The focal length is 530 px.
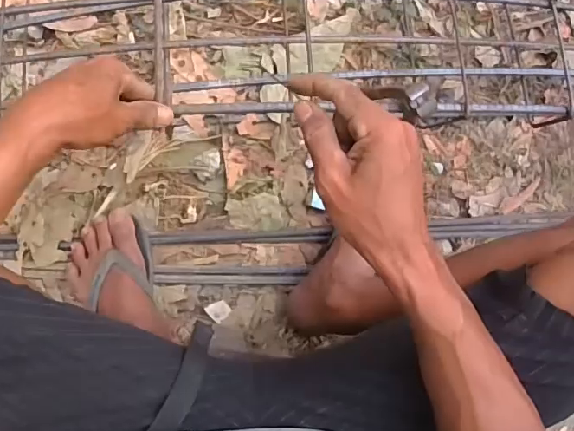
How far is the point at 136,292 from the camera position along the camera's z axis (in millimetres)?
655

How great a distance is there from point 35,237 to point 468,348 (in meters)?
0.565

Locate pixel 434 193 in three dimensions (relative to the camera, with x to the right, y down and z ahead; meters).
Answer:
(0.219, -0.031, 0.766)

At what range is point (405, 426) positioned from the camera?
1.509 ft

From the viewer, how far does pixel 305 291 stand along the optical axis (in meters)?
0.672

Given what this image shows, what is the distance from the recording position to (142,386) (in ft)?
1.448

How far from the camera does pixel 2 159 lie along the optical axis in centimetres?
30.2

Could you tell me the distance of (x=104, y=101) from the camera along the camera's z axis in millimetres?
360

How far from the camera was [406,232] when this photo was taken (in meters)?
0.356

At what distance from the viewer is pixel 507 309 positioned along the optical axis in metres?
0.412

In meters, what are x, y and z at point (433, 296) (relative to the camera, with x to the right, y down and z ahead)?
(0.103, 0.055, 0.358)

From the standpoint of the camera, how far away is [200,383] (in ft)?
1.536

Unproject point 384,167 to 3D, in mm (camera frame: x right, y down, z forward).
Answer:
(66, -32, 354)
